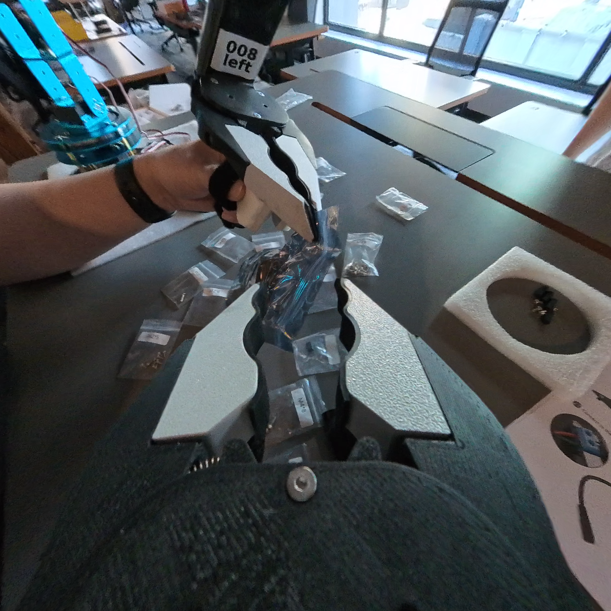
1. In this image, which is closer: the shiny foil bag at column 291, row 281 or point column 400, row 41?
shiny foil bag at column 291, row 281
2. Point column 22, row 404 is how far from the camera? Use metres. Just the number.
0.227
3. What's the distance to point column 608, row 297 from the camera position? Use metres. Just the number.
0.238
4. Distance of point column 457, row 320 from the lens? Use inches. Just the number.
9.8
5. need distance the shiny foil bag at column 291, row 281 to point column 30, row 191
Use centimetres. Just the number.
31.1
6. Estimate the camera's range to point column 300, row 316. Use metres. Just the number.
0.160
